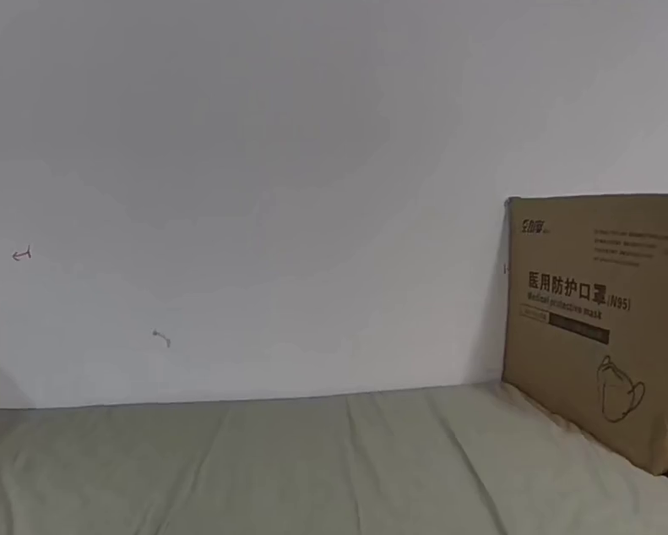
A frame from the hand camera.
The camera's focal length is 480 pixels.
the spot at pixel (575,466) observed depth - 31 in.
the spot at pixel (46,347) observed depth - 39 in.
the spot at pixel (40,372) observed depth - 39 in.
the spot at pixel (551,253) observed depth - 44 in.
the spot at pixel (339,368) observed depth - 47 in.
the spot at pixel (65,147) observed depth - 38 in.
